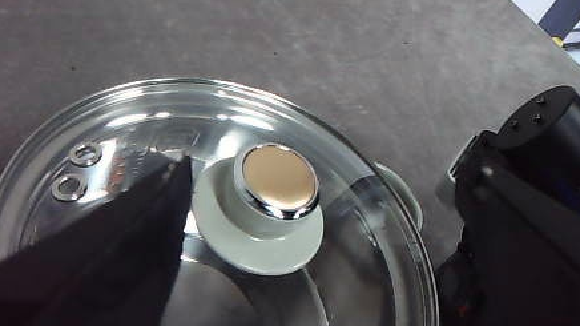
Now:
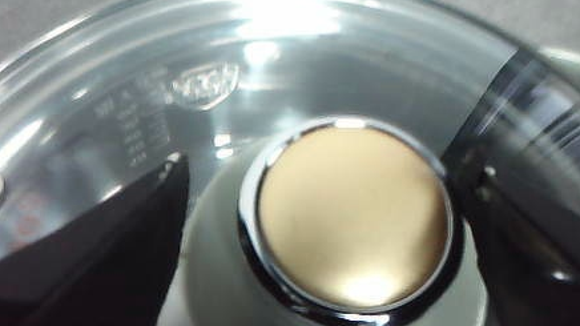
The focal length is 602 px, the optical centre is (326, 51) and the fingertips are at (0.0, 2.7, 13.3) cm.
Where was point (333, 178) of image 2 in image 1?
[274, 164]
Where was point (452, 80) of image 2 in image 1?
[323, 169]
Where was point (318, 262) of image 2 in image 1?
[267, 188]
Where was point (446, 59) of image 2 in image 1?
[320, 156]
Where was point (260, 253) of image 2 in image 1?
[244, 180]
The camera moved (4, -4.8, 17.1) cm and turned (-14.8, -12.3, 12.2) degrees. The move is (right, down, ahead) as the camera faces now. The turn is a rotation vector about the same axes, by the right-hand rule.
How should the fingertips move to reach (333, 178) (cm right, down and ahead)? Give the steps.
Same point in image 1: (274, 164)
Lens distortion: small
With the camera's turn undone = (274, 164) rotated by (14.8, 12.3, -12.2) degrees = (412, 2)
Shift in y = 2 - 178 = -176 px
Pixels from centre = 2 - 51 = -49 px
Depth = (focal length * move down - pixels from centre * move ahead) / shift = (602 * (-4.8) - (-49) * 17.1) / (-176) = (-2889.6 - (-837.9)) / (-176) = -2051.7 / (-176) = 11.7 cm
Right of the camera = (x - centre x) * depth / focal length = (333 - 326) * 11.7 / 602 = 0.1 cm
Down from the camera = (y - centre y) * depth / focal length = (178 - 51) * 11.7 / 602 = 2.5 cm
Offset = (right, down, depth) - fingertips = (0.1, 2.5, 11.7) - (0.0, 2.7, 13.3) = (0.1, -0.2, -1.6) cm
Between the fingers? yes
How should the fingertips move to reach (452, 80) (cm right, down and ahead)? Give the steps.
Same point in image 1: (323, 169)
Lens distortion: small
With the camera's turn undone = (323, 169) rotated by (14.8, 12.3, -12.2) degrees = (462, -3)
Shift in y = -3 - 80 = -83 px
Pixels from centre = -3 - 51 = -54 px
Depth = (focal length * move down - pixels from centre * move ahead) / shift = (602 * (-4.8) - (-54) * 17.1) / (-83) = (-2889.6 - (-923.4)) / (-83) = -1966.2 / (-83) = 23.7 cm
Right of the camera = (x - centre x) * depth / focal length = (452 - 326) * 23.7 / 602 = 5.0 cm
Down from the camera = (y - centre y) * depth / focal length = (80 - 51) * 23.7 / 602 = 1.1 cm
Offset = (right, down, depth) - fingertips = (5.0, 1.1, 23.7) - (0.0, 2.7, 13.3) = (5.0, -1.6, 10.4) cm
Between the fingers? no
